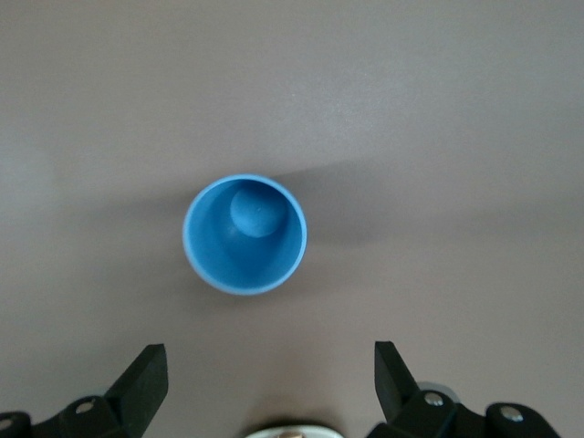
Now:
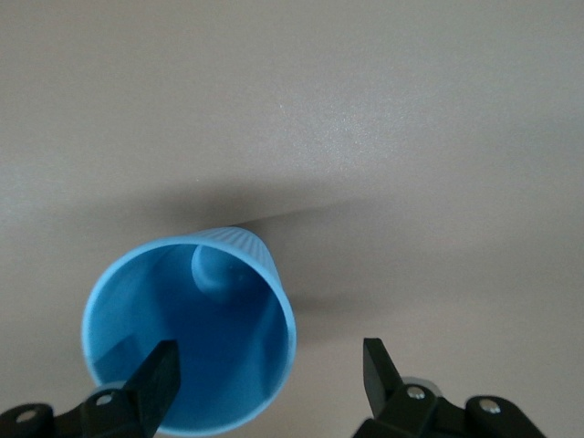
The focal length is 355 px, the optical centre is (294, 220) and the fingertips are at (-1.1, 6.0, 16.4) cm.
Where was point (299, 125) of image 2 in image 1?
[306, 108]
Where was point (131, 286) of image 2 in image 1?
[200, 219]
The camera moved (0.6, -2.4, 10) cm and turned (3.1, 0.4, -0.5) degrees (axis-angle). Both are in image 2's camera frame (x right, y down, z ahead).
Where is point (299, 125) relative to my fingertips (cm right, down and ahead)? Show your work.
Same point in image 1: (306, 108)
Lens distortion: small
Corrected for the turn = (306, 108) rotated by (-3.1, -0.4, 0.5) degrees = (304, 129)
Parallax in x = 304 - 299 = 5 px, too small to triangulate
Depth by eye ≈ 22.9 cm
Right of the camera = (x - centre x) · depth / focal length = (299 - 294) · 22.9 / 355 = 0.3 cm
Down from the camera = (y - centre y) · depth / focal length = (125 - 220) · 22.9 / 355 = -6.1 cm
From the fingertips = (right, down, depth) - fingertips = (0.3, -6.1, 22.9) - (-1.1, 6.0, 16.4) = (1.4, -12.1, 6.5) cm
Between the fingers? no
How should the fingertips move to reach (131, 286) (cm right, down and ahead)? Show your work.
Same point in image 1: (200, 219)
Lens distortion: small
Corrected for the turn = (200, 219) rotated by (-3.1, -0.4, 0.5) degrees = (197, 237)
Parallax in x = 197 - 131 = 66 px
Pixels from centre = 197 - 294 = -97 px
Depth = (focal length · move right - pixels from centre · move ahead) / parallax = (355 · 0.6 - (-97) · 10) / 66 = (213 - (-970)) / 66 = 1183 / 66 = 17.9 cm
Right of the camera = (x - centre x) · depth / focal length = (131 - 294) · 17.9 / 355 = -8.2 cm
Down from the camera = (y - centre y) · depth / focal length = (286 - 220) · 17.9 / 355 = 3.3 cm
From the fingertips = (right, down, depth) - fingertips = (-8.2, 3.3, 17.9) - (-1.1, 6.0, 16.4) = (-7.1, -2.7, 1.5) cm
Between the fingers? no
